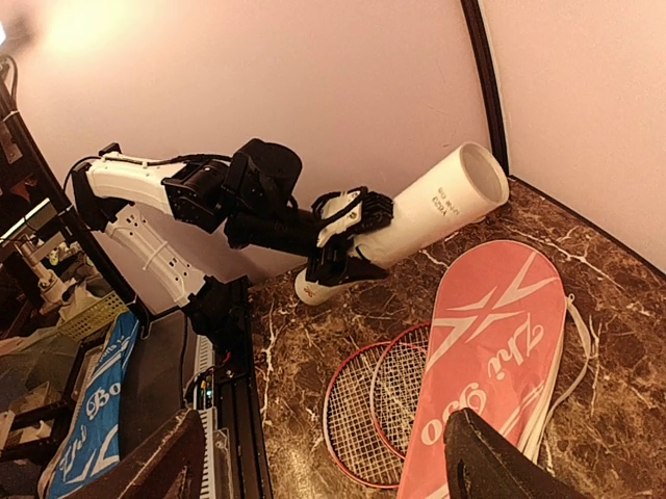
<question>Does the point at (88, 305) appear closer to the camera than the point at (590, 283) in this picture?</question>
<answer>no</answer>
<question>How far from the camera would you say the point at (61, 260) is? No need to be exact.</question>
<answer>106cm</answer>
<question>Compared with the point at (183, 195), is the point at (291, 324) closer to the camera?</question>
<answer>no</answer>
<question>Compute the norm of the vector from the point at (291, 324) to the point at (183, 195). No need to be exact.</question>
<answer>36cm</answer>
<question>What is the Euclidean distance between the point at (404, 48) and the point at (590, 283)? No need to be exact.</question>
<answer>60cm</answer>
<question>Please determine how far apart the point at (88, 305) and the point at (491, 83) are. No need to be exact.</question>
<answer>121cm</answer>
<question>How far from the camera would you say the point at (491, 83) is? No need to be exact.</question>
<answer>73cm</answer>
